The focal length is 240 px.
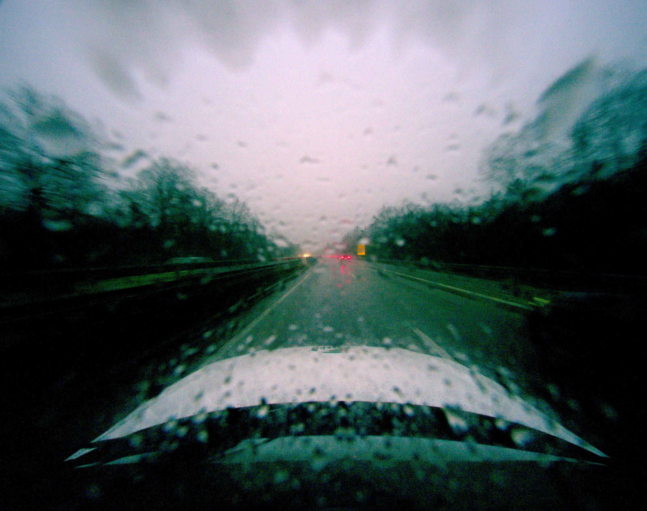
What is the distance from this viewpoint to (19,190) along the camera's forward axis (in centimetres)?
2699

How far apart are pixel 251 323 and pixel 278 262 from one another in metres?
13.0

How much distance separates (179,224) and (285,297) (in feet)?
151

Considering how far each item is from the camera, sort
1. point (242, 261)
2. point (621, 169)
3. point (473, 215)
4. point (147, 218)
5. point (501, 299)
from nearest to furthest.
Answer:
point (501, 299) → point (242, 261) → point (621, 169) → point (473, 215) → point (147, 218)

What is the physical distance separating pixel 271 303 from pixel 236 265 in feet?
11.6

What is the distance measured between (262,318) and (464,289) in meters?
8.39

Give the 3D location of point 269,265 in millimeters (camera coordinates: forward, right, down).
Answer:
(15638, -3804, 736)

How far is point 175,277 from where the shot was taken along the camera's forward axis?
6.29m

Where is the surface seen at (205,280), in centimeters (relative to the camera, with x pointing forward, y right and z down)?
(760, -385, 80)

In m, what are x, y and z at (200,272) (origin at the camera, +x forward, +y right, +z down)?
(7.57, -3.98, 0.58)

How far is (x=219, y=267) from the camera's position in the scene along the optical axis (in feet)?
29.1

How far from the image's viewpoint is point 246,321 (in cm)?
577

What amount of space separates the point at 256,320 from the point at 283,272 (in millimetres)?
13420

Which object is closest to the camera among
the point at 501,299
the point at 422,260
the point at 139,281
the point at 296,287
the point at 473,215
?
the point at 139,281

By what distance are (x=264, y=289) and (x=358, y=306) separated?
15.9 feet

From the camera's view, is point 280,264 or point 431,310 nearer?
point 431,310

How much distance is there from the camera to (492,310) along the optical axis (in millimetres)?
6536

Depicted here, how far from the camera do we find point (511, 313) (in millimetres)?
5970

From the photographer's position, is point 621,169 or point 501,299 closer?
point 501,299

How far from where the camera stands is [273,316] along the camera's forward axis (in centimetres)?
623

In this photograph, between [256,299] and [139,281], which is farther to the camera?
[256,299]

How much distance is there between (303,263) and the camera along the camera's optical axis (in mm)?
36950

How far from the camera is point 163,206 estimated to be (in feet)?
149
